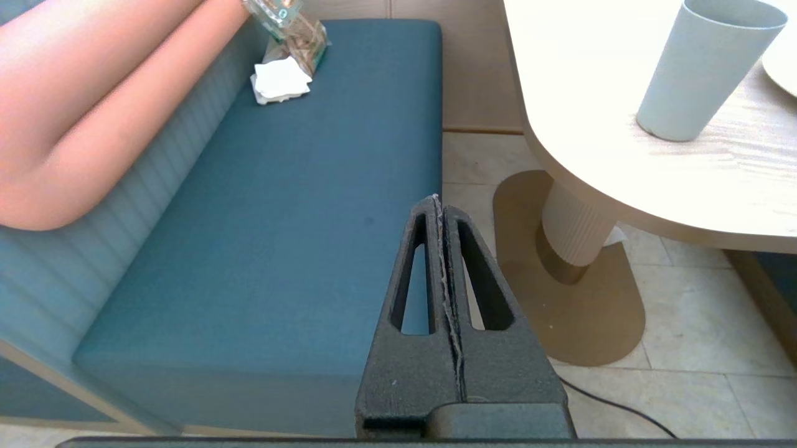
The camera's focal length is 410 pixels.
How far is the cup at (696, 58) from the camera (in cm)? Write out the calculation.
Real size ≈ 7.4 cm
Edges: (669, 36), (735, 88)
Apparent size = sqrt((735 - 669)^2 + (88 - 36)^2) = 84 px
Depth = focal length * real size / apparent size = 410 * 7.4 / 84 = 36.1 cm
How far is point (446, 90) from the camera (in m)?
1.513
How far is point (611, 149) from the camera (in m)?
0.389
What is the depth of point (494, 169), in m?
1.456
